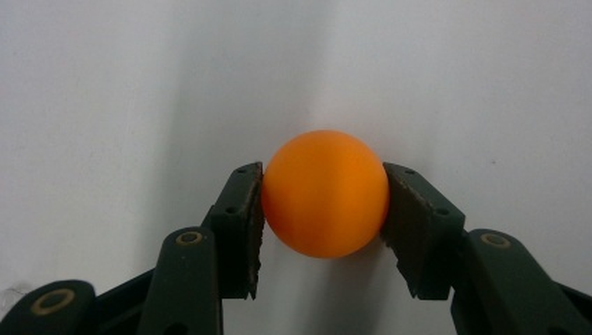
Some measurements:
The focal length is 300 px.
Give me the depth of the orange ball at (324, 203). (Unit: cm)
Approx. 7.0 centimeters
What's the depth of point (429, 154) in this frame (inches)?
Approx. 4.2 inches
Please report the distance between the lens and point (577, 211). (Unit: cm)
Approx. 9.9 centimeters
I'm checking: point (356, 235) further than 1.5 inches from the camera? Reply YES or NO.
YES
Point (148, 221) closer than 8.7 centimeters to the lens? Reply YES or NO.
NO
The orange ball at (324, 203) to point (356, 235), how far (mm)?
Approx. 12 millimeters
